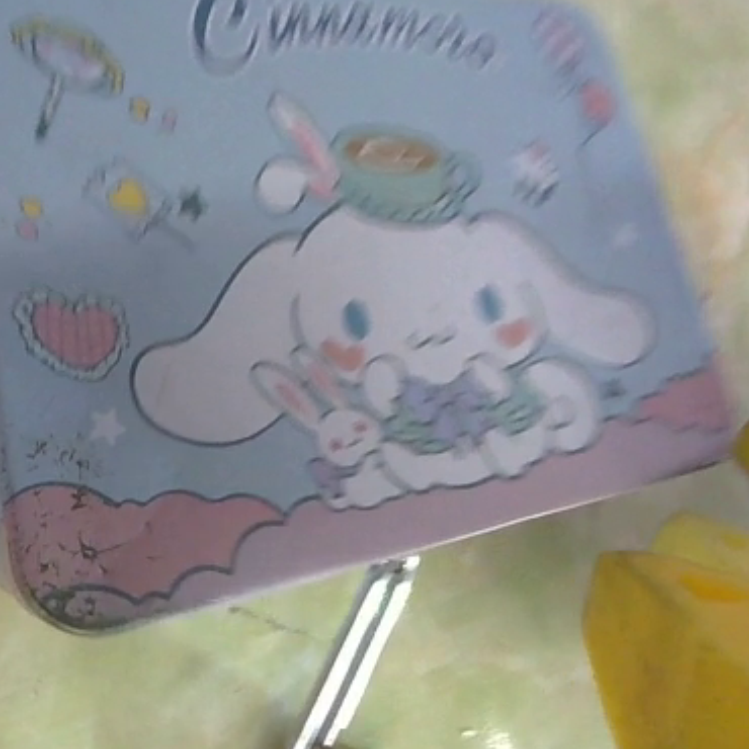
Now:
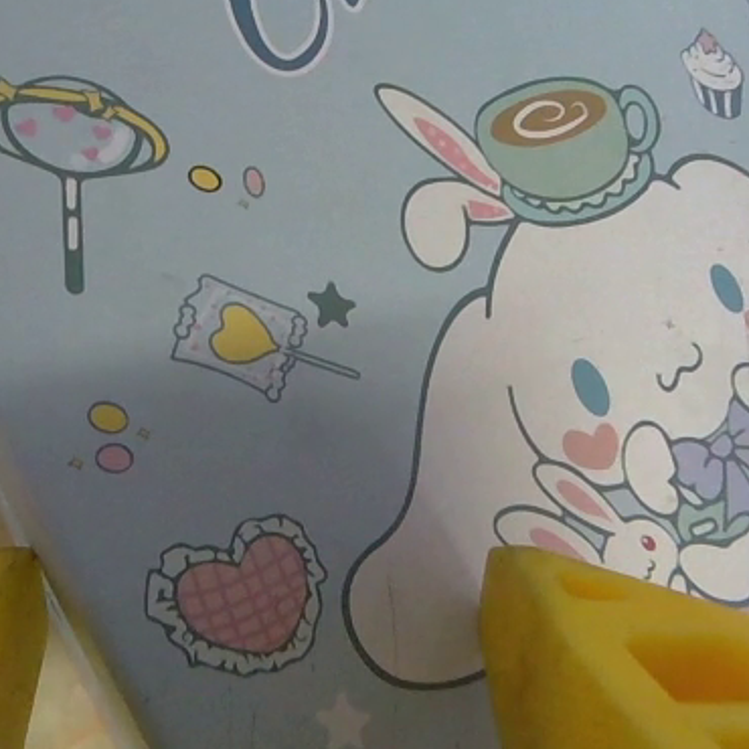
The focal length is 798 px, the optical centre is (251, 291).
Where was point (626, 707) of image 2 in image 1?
on the gripper
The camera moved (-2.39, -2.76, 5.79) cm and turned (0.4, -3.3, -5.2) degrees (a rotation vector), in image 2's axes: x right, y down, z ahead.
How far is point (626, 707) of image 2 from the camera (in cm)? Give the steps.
In image 1: it moves with the camera, so can't triangulate
Depth by eye ≈ 6.0 cm
